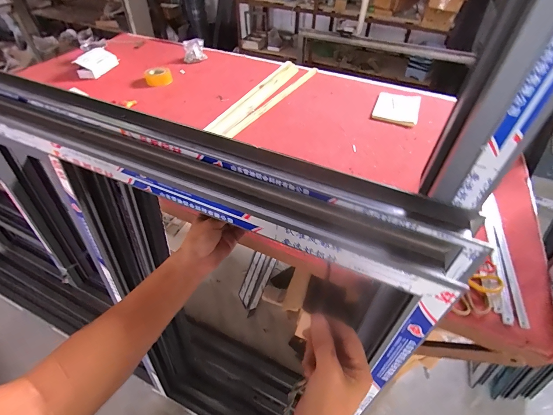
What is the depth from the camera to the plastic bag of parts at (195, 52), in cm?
167.1
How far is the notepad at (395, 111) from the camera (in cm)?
129.3
